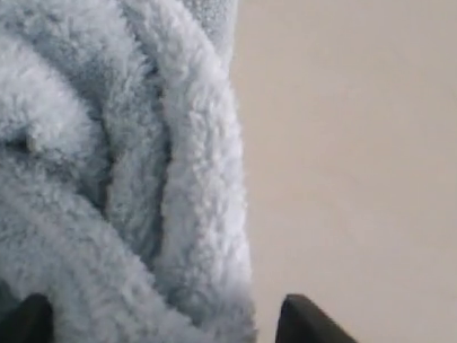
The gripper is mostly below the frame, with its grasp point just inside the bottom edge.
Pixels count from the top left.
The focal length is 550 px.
I'm aiming for the towel at (28, 128): left or right from here?

Left.

How far from the camera would you say the towel at (28, 128) is?

Estimated at 0.115 metres.

